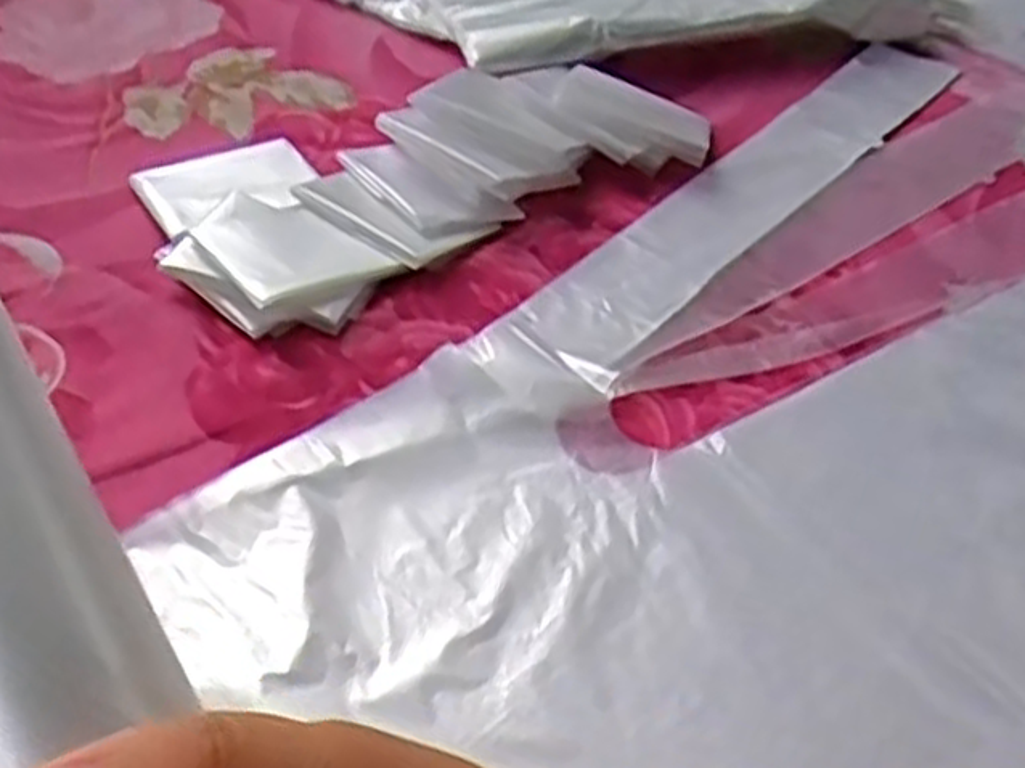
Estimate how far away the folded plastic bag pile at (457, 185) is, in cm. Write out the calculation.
Edges: (166, 273), (686, 111)
Actual size: about 28.3 cm
Size in pixels = sqrt((686 - 166)^2 + (273 - 111)^2) = 545 px
Focal length: about 1070 px
Distance = focal length * actual size / size in pixels = 1070 * 28.3 / 545 = 55.6 cm
